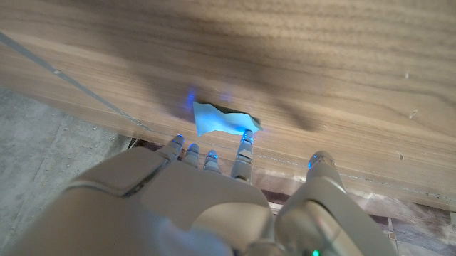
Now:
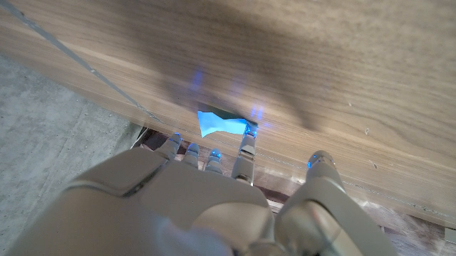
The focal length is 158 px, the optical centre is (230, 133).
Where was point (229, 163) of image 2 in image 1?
[226, 167]
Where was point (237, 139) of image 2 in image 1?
[235, 140]
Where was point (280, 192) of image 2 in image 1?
[282, 193]
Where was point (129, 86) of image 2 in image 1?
[106, 89]
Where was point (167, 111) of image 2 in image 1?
[155, 116]
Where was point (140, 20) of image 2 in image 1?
out of view
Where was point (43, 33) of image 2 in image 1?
out of view
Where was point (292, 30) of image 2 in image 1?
out of view
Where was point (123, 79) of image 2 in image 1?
[97, 79]
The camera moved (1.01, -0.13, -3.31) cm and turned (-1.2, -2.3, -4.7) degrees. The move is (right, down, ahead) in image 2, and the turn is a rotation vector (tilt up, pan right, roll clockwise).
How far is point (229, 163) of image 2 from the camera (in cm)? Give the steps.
In image 1: (226, 167)
Lens distortion: small
Corrected for the turn = (226, 167) rotated by (1.2, 2.3, 4.7) degrees = (230, 163)
Parallax in x = 230 - 229 = 1 px, too small to triangulate
Depth ≈ 64.1 cm
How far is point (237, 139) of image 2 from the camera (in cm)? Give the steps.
In image 1: (235, 140)
Lens distortion: small
Corrected for the turn = (235, 140) rotated by (1.2, 2.3, 4.7) degrees = (241, 137)
Parallax in x = 241 - 237 = 4 px, too small to triangulate
Depth ≈ 30.5 cm
